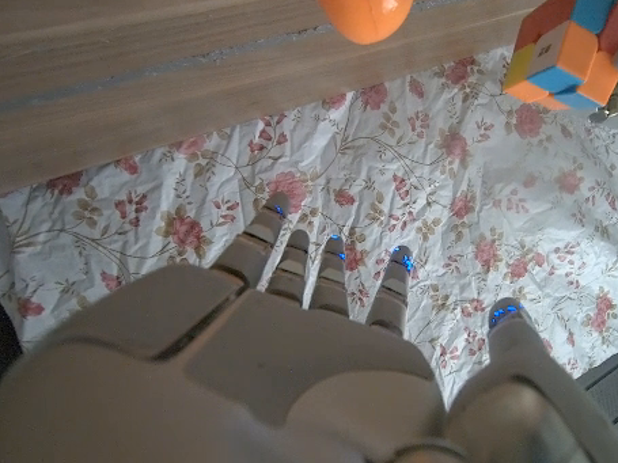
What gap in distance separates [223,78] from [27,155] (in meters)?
0.265

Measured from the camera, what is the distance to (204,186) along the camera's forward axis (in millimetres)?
608

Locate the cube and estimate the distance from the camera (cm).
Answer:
(564,46), 15.3 cm

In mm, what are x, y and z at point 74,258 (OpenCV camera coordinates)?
(-390, 44, 601)

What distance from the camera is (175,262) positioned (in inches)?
24.07

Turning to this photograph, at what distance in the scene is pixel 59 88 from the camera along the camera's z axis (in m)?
0.331

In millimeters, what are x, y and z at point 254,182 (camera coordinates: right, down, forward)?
(-97, -86, 615)

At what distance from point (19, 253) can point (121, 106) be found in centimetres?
35.8

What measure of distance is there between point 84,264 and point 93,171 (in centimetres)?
14.7

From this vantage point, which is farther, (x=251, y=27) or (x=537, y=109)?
(x=537, y=109)

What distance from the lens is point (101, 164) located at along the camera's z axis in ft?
1.939

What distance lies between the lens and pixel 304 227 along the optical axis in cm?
63.4

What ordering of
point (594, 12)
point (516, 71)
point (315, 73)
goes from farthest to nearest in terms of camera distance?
1. point (315, 73)
2. point (516, 71)
3. point (594, 12)

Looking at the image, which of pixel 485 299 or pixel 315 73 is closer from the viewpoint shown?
pixel 315 73

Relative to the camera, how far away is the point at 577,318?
68.4cm

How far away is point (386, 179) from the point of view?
0.629m

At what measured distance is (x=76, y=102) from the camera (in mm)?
364

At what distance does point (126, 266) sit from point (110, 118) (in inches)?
10.69
